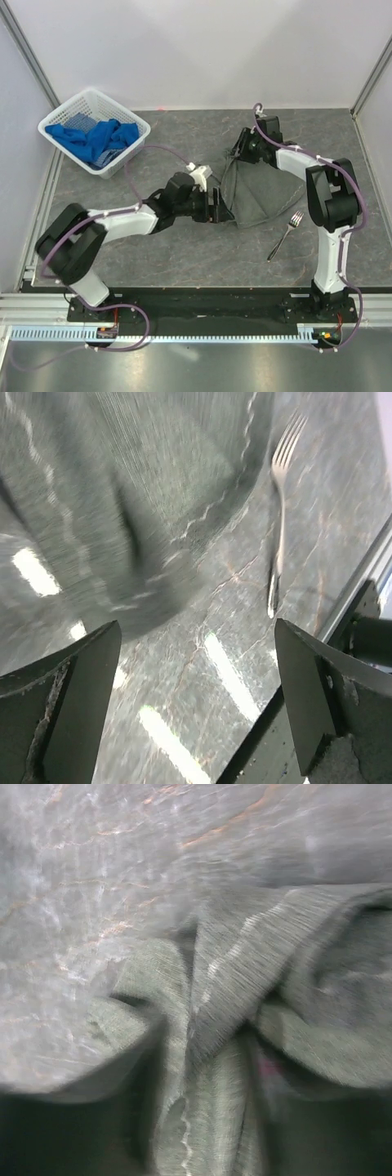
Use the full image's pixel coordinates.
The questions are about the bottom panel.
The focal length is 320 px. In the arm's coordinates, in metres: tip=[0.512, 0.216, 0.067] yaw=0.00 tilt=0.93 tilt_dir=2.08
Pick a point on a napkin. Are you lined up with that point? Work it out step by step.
Napkin: at (225, 996)
Going straight down, the gripper lands at: (203, 1025)
Offset right in the image ≈ 0.015 m
Offset up in the image ≈ 0.015 m
Image right, in the arm's axes = (cos(yaw), sin(yaw)) = (cos(0.00), sin(0.00)) = (1.000, 0.000)
Image up, in the arm's axes = (-sin(yaw), cos(yaw)) = (0.000, 1.000)
Move = offset right × image right + offset up × image up = 0.015 × (1.000, 0.000) + 0.015 × (0.000, 1.000) = (0.015, 0.015) m
Target = tip + move = (0.512, 0.216) + (0.015, 0.015) = (0.527, 0.231) m
Distance to move = √(0.015² + 0.015²) = 0.021 m
Lined up (within 0.02 m)? 0.021 ≥ 0.02, so no
